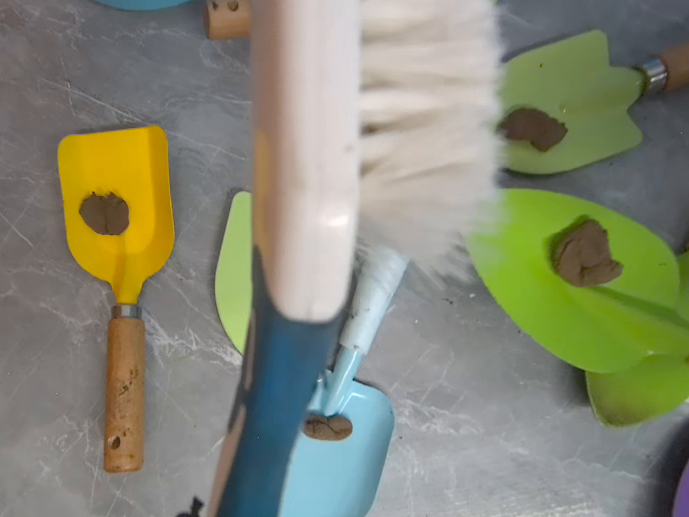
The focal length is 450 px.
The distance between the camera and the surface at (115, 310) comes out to 0.238 meters.
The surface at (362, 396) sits 0.270 meters from the camera.
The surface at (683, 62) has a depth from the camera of 0.318 meters.
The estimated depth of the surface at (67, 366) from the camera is 0.242 meters.
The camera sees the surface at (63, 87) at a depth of 0.270 meters.
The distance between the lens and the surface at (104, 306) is 0.252 meters.
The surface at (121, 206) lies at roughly 0.252 meters from the camera.
